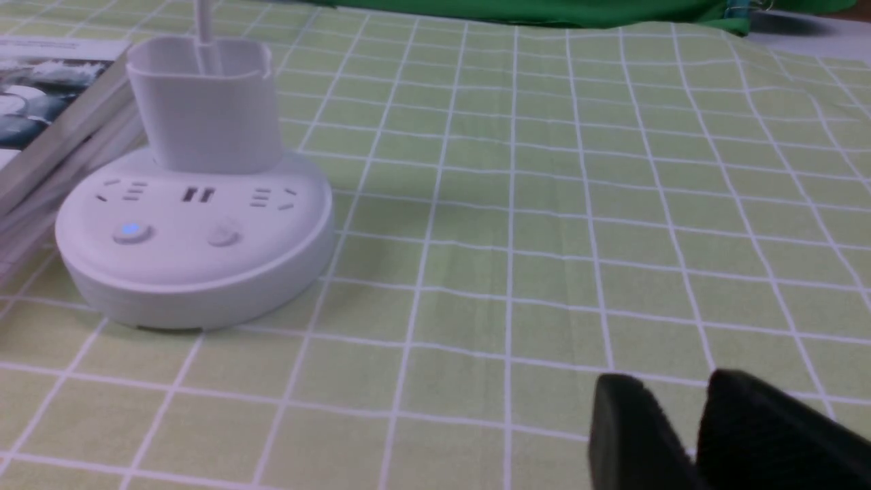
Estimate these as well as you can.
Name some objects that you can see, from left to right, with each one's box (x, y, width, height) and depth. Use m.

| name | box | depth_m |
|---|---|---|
| magazine | [0, 36, 132, 180] | 0.374 |
| white plastic device | [55, 0, 279, 329] | 0.301 |

